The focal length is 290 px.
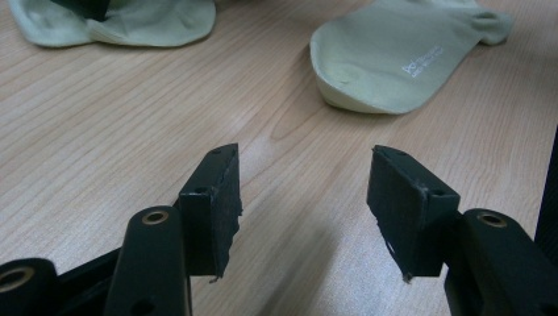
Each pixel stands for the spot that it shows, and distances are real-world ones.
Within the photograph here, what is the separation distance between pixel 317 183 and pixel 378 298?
52 millimetres

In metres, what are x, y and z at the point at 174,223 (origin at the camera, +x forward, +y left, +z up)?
(0.064, 0.024, -0.015)

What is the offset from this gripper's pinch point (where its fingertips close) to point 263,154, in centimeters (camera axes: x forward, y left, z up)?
(2.3, 1.7, 0.9)

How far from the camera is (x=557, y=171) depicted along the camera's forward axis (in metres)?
0.154

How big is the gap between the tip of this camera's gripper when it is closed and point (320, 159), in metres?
0.028

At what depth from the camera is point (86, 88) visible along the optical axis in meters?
0.142

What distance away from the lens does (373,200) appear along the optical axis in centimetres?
9.6

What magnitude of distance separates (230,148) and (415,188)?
0.188 ft

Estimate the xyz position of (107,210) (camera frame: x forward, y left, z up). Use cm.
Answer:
(11.4, 6.9, -2.1)

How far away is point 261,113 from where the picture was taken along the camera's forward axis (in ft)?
0.488

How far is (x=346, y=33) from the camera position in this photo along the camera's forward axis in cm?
18.8

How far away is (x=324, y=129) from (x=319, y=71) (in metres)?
0.030

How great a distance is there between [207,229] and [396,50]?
17.3cm

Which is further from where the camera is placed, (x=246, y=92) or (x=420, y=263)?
(x=246, y=92)

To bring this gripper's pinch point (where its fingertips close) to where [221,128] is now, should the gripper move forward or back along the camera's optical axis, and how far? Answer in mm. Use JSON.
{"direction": "forward", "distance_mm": 27}

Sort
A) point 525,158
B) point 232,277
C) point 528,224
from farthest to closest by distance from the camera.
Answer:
point 525,158 → point 528,224 → point 232,277

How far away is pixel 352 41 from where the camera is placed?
0.184m

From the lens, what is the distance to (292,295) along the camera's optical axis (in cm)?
10.6

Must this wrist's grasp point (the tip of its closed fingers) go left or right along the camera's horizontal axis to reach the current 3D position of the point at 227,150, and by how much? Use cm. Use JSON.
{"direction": "left", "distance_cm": 2.7}

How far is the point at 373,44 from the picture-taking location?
0.185 m

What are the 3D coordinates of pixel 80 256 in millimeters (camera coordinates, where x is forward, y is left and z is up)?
(104, 73, -36)

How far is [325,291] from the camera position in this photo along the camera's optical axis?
10.8 centimetres

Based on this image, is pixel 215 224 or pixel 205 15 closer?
pixel 215 224

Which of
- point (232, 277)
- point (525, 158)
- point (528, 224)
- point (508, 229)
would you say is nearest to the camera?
point (508, 229)

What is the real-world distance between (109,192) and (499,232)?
0.130 m

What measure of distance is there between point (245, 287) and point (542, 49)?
0.271 meters
